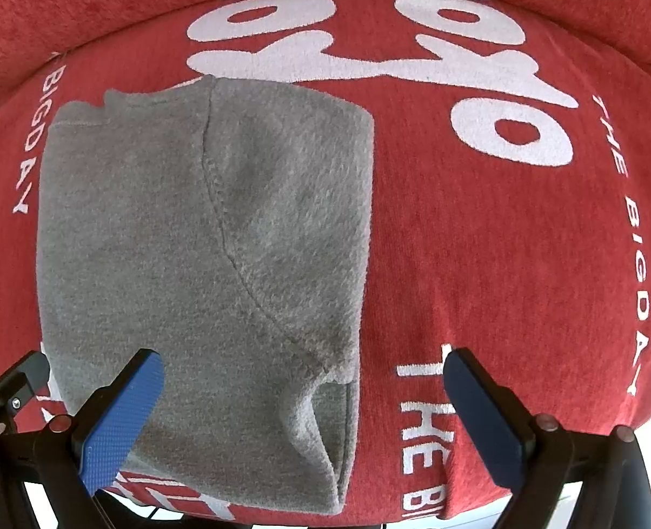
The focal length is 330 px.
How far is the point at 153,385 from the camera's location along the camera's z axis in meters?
0.093

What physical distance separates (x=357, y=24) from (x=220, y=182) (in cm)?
19.1

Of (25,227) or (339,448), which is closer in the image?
(339,448)

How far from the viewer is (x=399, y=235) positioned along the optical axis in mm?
202

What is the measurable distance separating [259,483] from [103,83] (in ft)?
1.186

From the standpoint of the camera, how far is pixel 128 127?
18.1 centimetres

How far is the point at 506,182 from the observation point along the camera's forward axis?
0.669ft

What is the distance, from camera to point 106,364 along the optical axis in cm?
15.9

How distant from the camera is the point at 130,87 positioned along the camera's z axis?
0.759ft

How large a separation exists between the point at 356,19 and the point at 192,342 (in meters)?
0.279

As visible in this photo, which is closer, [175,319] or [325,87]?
[175,319]

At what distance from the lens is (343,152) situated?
0.558 ft

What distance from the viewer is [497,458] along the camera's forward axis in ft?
0.226

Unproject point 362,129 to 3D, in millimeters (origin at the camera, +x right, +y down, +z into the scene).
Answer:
(22, -76, 176)

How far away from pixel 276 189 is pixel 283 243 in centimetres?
2.7

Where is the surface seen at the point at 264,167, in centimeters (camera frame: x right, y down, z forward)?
(-3.1, -5.0, 16.4)

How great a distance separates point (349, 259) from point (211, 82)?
0.470 feet

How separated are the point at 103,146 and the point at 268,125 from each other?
119mm

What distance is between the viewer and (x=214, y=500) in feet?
0.690

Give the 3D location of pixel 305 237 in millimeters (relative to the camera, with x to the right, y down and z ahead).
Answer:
(-10, -13, 166)

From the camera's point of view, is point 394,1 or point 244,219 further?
point 394,1
